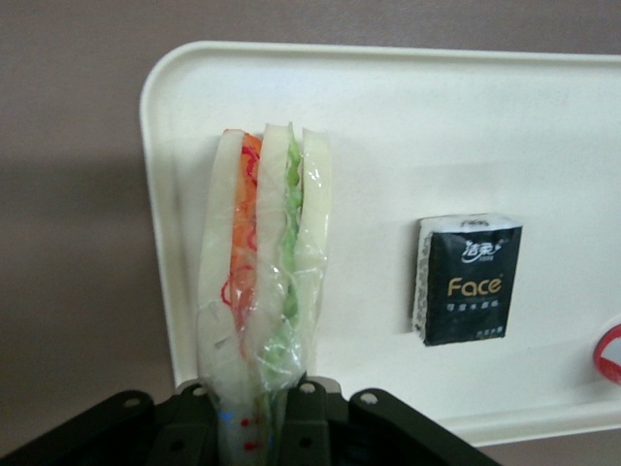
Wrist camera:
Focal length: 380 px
By my estimate, the tray at pixel 388,125 is 8.3 inches from the camera.
In camera coordinates, the sandwich at pixel 261,292 has a depth of 4.6 inches.
Going straight from the sandwich at pixel 261,292 to the tray at pixel 388,125 covers 5.3 inches.
Of pixel 322,387 and pixel 522,150, the one nearer the lens is pixel 322,387.
Depth-wise, of pixel 218,220 and pixel 159,320, the nearer is pixel 218,220.
The direct distance between pixel 349,230 and the small black tissue pack at pixel 466,279 works out to 3.0 inches.
The camera sees pixel 349,230 at a depth of 8.9 inches.
